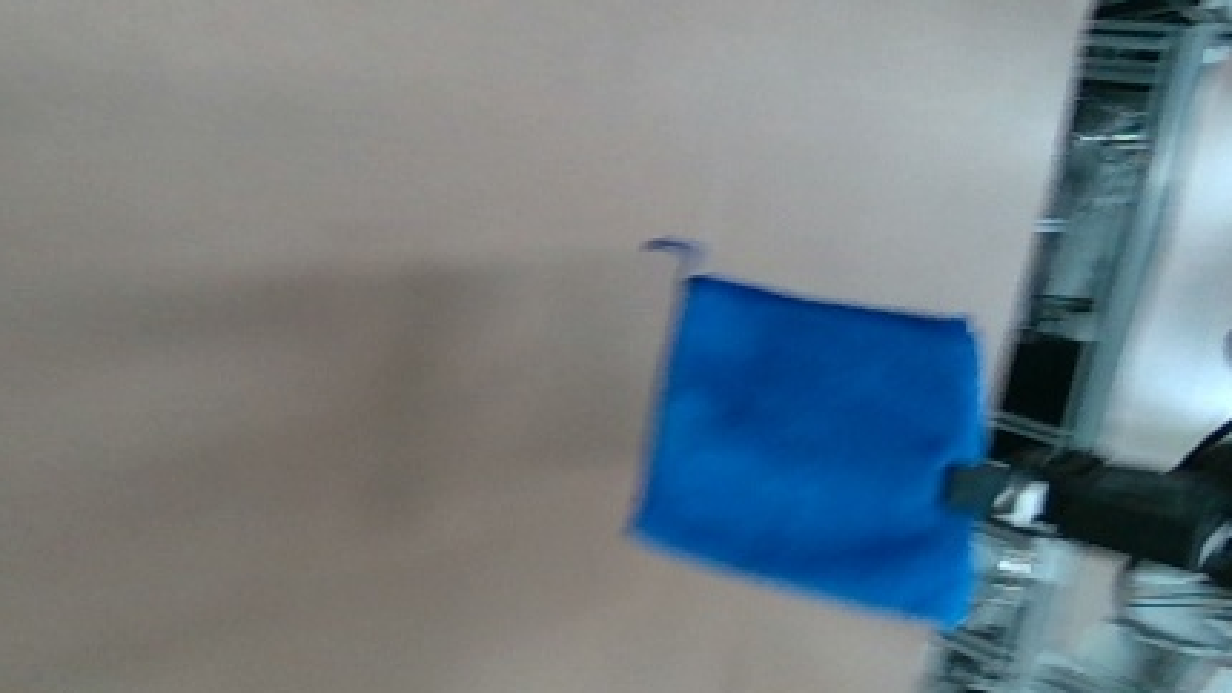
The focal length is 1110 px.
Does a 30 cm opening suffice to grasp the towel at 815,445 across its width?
Yes

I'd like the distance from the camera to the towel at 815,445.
It's 21.7 in away.

